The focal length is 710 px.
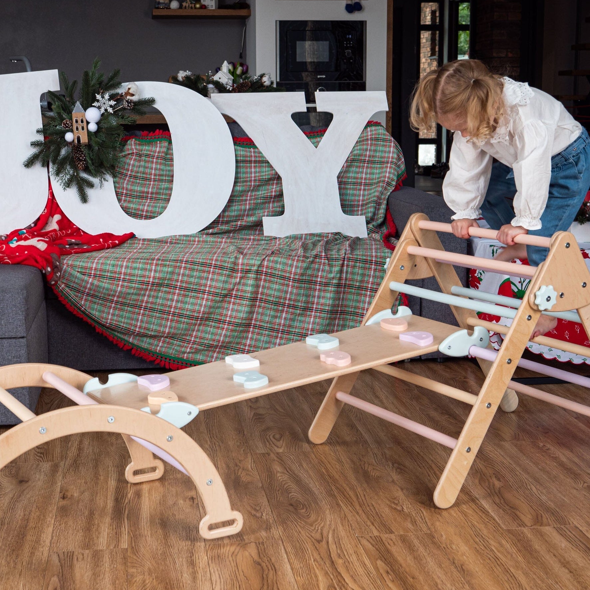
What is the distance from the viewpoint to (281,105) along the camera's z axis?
290cm

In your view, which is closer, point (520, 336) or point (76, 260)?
point (520, 336)

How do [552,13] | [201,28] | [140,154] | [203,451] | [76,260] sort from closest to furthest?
[203,451] → [76,260] → [140,154] → [201,28] → [552,13]

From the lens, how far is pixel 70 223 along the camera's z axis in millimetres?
2794

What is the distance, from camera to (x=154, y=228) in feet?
9.17

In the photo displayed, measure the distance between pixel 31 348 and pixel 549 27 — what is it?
6.75 meters

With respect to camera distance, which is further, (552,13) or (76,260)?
(552,13)

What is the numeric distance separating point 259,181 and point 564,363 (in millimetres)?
1375

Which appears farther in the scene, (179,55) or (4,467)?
(179,55)

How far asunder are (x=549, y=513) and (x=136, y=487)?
0.96 meters

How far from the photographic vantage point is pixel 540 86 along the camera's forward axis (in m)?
7.37

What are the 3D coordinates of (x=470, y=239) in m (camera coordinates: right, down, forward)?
(0.64, -0.20, 2.59)

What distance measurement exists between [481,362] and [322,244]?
793mm

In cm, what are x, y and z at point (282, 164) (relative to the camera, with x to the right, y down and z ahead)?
(-5, -53, 286)

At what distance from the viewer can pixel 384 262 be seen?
8.17ft

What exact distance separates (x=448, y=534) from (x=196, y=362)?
1.24 meters

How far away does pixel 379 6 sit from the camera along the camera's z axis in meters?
4.83

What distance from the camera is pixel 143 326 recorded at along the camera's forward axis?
7.90ft

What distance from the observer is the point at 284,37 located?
4837 millimetres

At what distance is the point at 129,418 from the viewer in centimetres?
128

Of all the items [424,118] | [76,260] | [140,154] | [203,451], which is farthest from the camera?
[140,154]

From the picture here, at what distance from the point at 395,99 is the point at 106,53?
10.3 ft

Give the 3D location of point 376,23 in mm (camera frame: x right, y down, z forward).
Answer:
(555, -1852, 4845)
